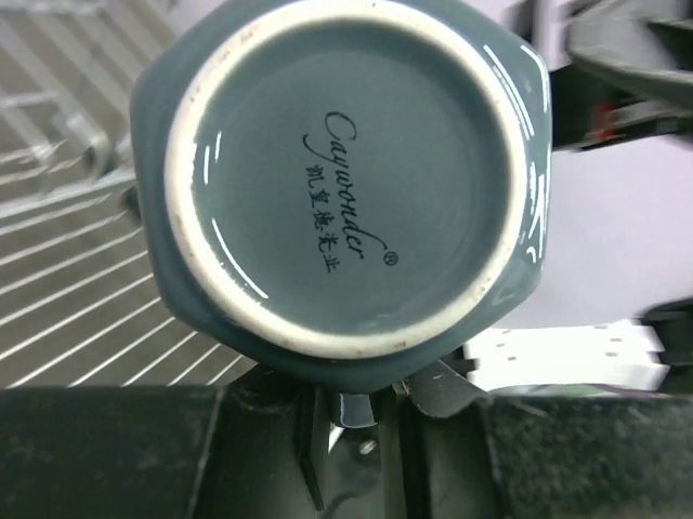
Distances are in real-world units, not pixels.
[INFO] the spot at (285, 236) → the spot at (402, 250) length: 18 mm
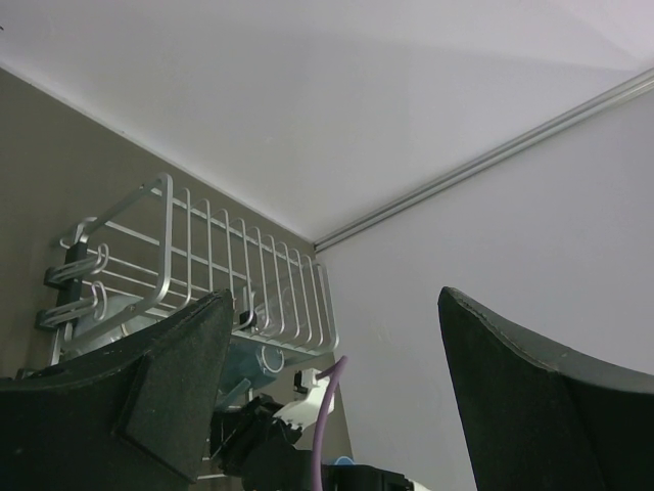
[INFO] the spot at (48, 237) → the spot at (379, 185) length: 735 mm
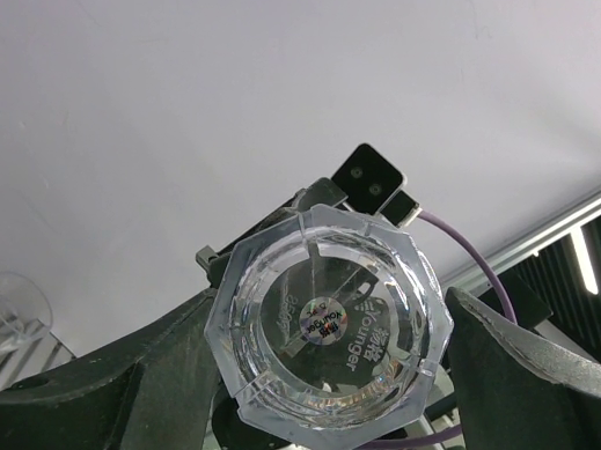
[INFO] the spot at (447, 325) → the spot at (60, 1) length: 583 mm
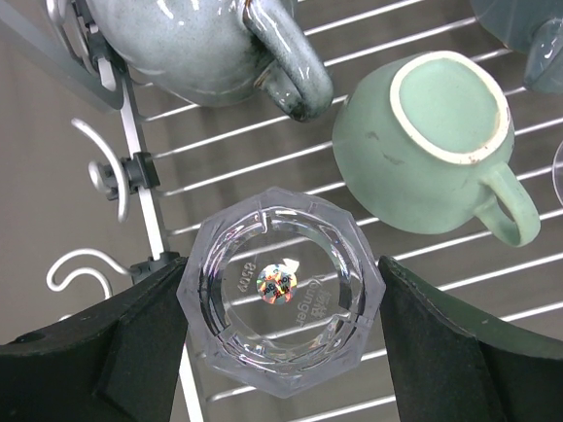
[INFO] the spot at (330, 152) → the spot at (235, 391) length: 168 mm
